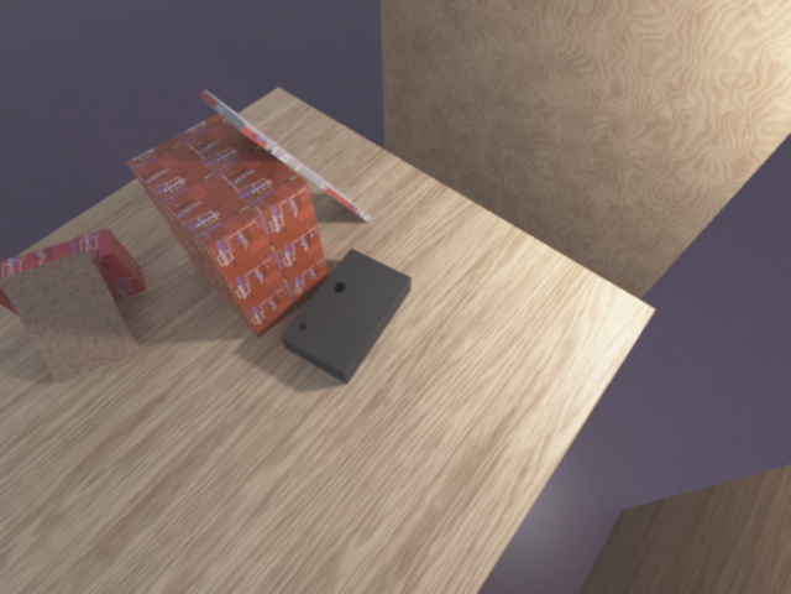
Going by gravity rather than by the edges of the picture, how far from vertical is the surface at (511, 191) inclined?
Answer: 0 deg
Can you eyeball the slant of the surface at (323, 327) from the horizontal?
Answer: 0 deg
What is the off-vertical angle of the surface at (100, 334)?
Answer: 46 deg
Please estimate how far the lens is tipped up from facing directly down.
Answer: 31 deg
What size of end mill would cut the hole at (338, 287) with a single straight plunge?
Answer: 1.5 centimetres
